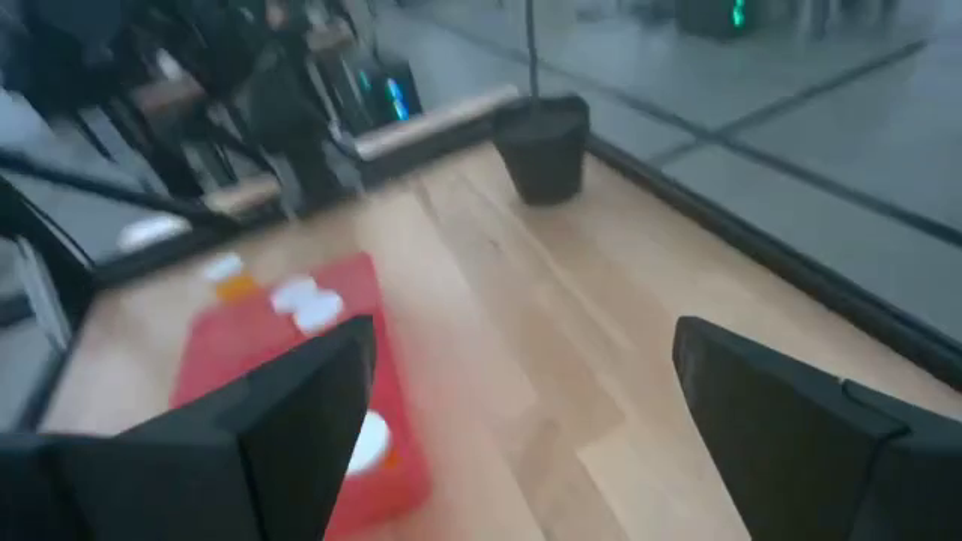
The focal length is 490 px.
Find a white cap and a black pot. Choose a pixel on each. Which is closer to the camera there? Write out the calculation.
White cap: at (372, 445), depth ~ 31.7 cm
Black pot: at (538, 132), depth ~ 56.1 cm
Compare the depths: 31.7 < 56.1
Answer: white cap
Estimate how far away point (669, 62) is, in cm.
294.9
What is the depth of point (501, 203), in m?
0.632
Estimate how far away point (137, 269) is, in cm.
69.9
